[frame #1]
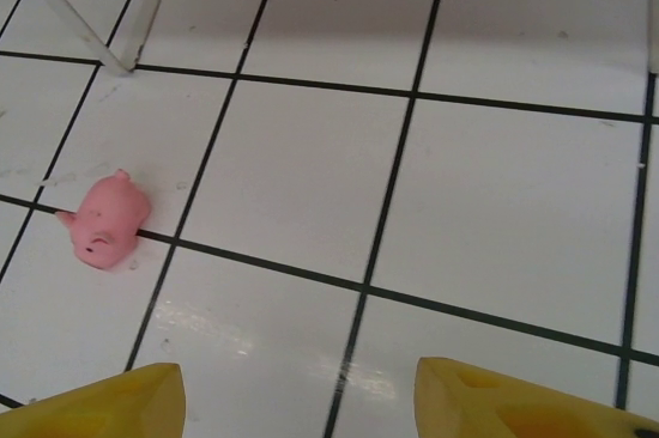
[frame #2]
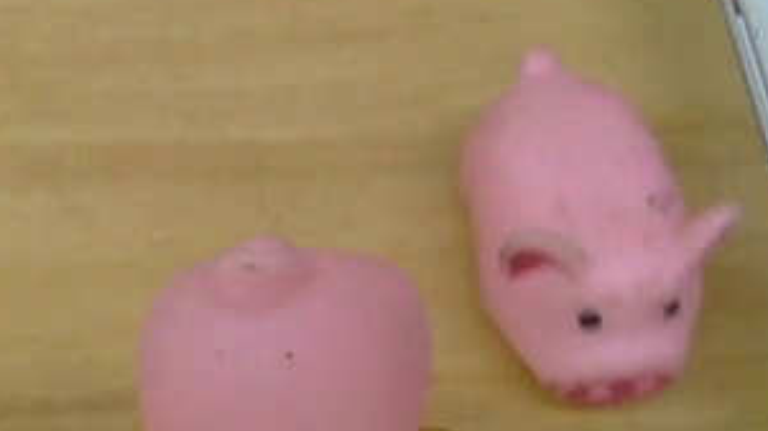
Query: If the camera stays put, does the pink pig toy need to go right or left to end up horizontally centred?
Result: left
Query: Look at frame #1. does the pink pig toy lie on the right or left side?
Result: left
